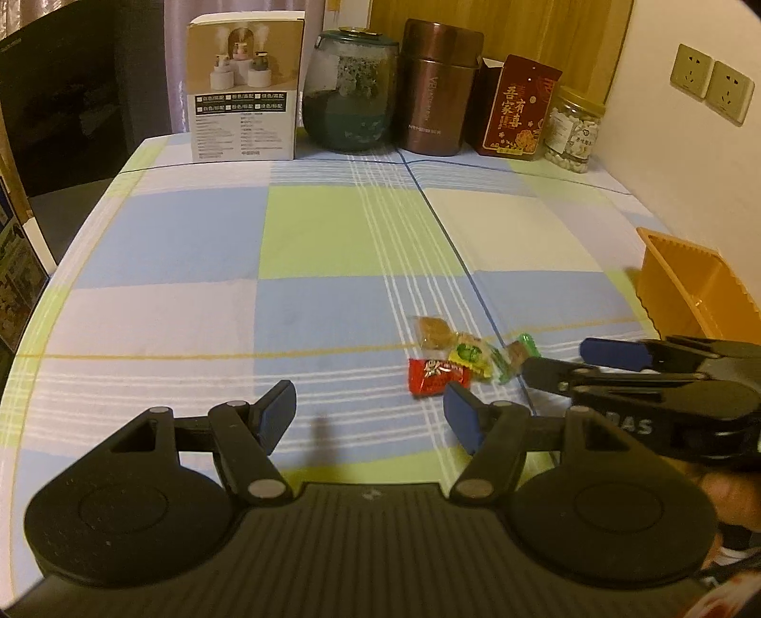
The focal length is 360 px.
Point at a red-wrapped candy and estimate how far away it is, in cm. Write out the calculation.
Position in the image: (429, 376)
Edges: (408, 377), (470, 378)
Size in pixels = √((470 − 408)² + (378 − 377)²) = 62 px
Real size ≈ 3.8 cm
Depth = focal length × real size ÷ size in pixels = 360 × 3.8 ÷ 62 = 22.1 cm
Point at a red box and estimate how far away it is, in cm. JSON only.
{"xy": [511, 95], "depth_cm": 41.9}
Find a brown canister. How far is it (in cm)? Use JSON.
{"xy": [440, 56], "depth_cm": 37.1}
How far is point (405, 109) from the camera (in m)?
0.43
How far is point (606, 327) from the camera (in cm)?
27.2
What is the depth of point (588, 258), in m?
0.34
